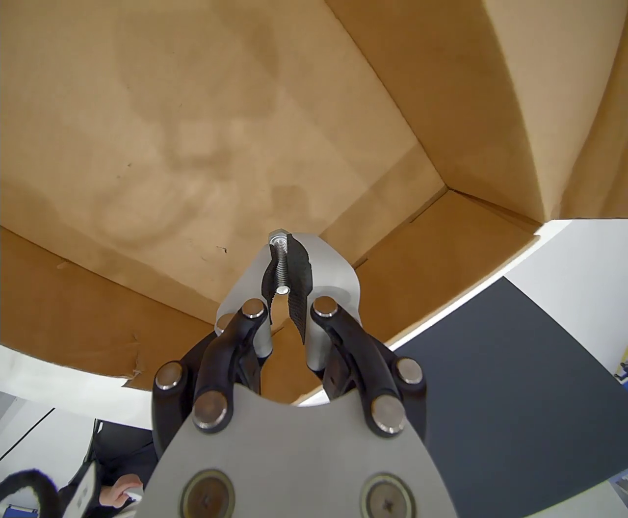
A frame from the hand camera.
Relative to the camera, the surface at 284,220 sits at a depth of 0.153 m.
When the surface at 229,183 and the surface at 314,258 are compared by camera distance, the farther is the surface at 229,183.
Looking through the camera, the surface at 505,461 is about 0.493 m away.
